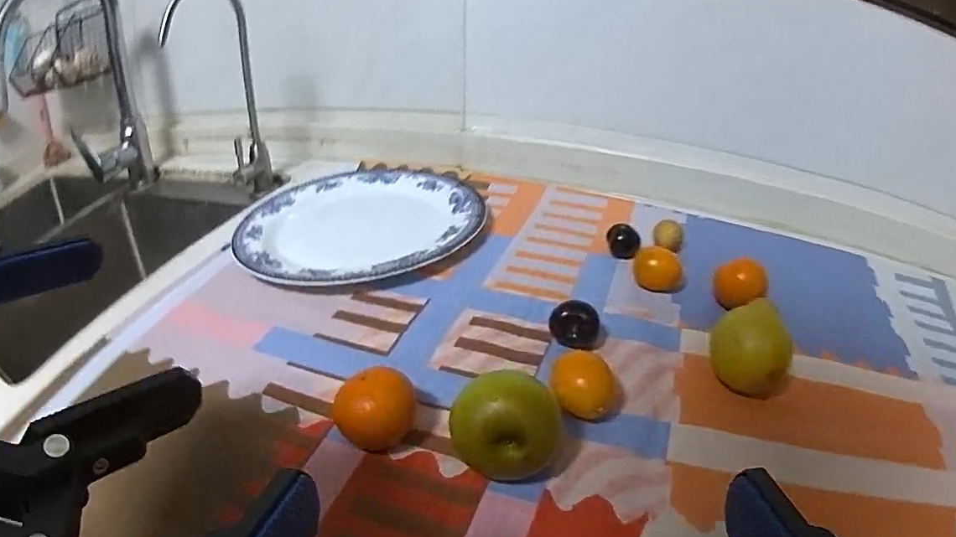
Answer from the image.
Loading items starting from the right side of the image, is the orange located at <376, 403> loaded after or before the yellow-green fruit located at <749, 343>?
after

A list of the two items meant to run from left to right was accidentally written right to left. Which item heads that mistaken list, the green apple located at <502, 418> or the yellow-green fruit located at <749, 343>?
the yellow-green fruit

